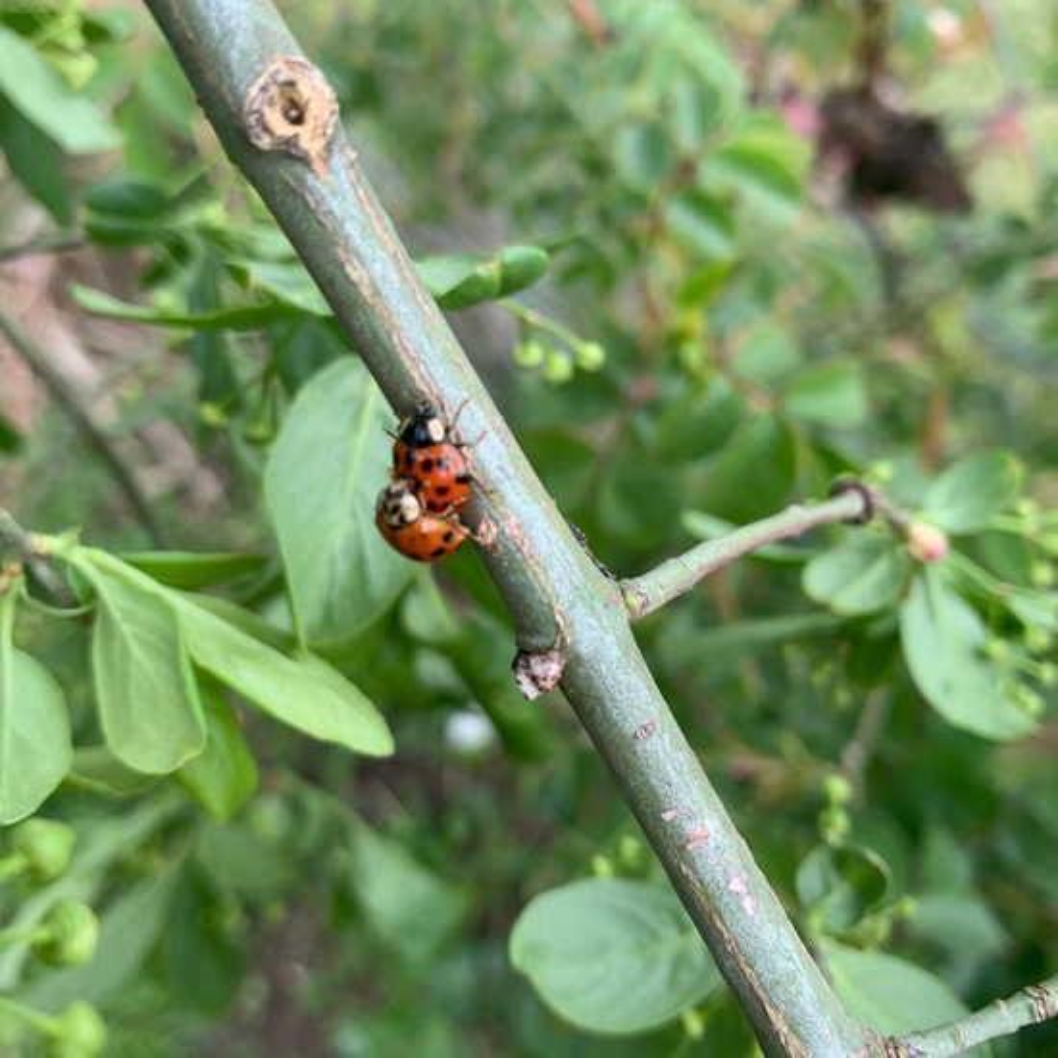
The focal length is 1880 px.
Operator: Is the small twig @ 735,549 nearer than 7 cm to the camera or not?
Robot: no
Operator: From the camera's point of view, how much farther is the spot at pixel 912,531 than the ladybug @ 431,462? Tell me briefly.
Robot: Around 3.4 cm, I think.
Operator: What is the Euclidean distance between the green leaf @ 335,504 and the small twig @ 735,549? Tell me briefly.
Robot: roughly 3.0 cm
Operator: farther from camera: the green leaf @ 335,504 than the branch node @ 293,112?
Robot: yes
